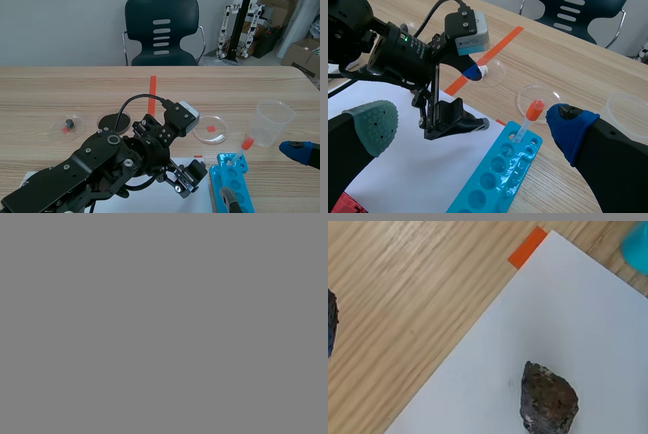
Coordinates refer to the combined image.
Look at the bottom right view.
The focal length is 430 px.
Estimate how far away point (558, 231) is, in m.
0.172
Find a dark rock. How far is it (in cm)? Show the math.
Pixel: (548, 404)
Opposite edges: (519, 403), (577, 406)
Apparent size = sqrt((577 - 519)^2 + (406 - 403)^2) = 58 px
Actual size: about 1.9 cm
Depth = focal length * actual size / apparent size = 430 * 1.9 / 58 = 14.1 cm
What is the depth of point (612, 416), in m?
0.155
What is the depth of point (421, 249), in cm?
17.5
